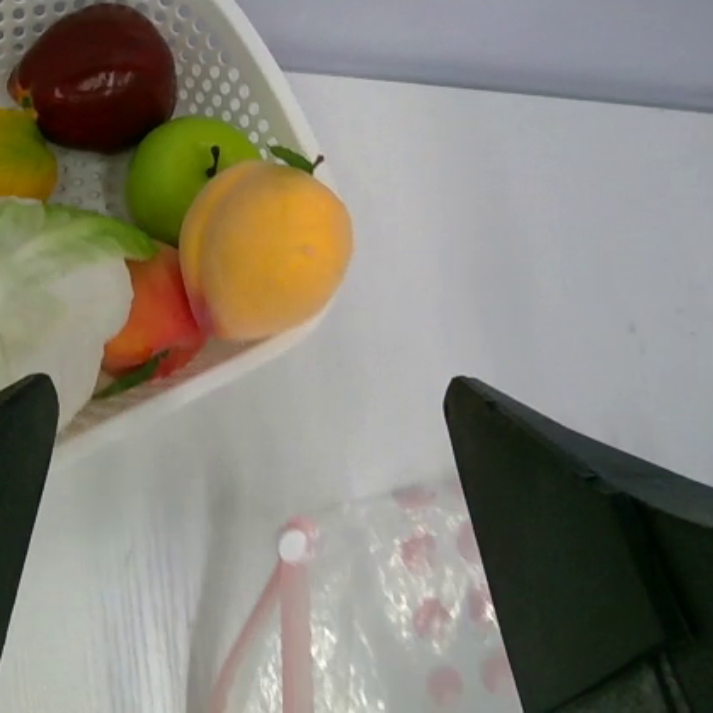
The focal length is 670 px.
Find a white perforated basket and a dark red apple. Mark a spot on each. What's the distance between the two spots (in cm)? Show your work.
White perforated basket: at (228, 41), depth ≈ 37.0 cm
Dark red apple: at (96, 75), depth ≈ 34.8 cm
Gap in the image plane ≈ 7.4 cm
Depth gap = 37.0 - 34.8 = 2.2 cm
Distance = √(gap in the image plane² + depth gap²) = √(7.4² + 2.2²) = 7.7 cm
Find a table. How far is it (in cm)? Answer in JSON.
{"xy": [569, 237], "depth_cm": 52.5}
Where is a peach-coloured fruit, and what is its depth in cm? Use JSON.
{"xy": [266, 250], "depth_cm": 27.7}
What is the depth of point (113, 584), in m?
0.35
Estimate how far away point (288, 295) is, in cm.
28.9
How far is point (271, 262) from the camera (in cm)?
27.8
